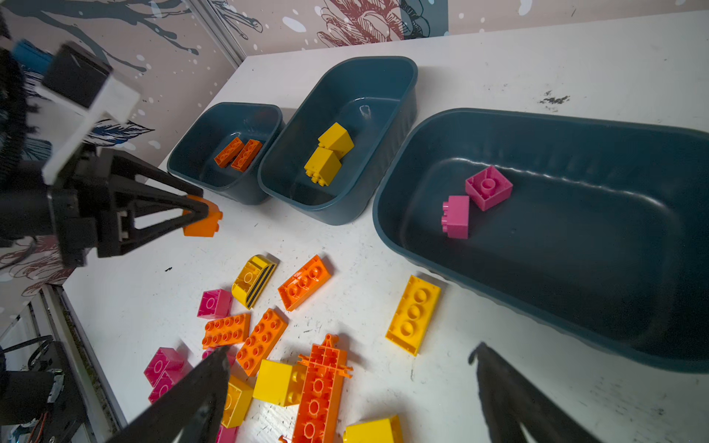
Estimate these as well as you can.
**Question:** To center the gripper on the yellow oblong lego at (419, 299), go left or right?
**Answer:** right

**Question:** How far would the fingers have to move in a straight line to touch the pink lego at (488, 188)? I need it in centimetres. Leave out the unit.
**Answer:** 22.8

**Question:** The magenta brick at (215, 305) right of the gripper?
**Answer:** Nope.

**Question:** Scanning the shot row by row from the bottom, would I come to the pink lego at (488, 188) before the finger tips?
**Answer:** Nope.

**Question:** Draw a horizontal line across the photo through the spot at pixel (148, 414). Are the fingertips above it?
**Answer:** Yep.

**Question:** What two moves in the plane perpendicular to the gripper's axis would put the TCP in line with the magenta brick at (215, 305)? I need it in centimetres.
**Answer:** left: 18.0 / down: 15.9

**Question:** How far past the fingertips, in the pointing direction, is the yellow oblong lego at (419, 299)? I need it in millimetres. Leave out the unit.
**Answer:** 124

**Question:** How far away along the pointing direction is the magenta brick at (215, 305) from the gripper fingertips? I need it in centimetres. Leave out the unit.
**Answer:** 18.5

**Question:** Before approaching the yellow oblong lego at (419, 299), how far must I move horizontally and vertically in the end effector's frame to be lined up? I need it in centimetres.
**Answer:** right: 6.8 / down: 9.2

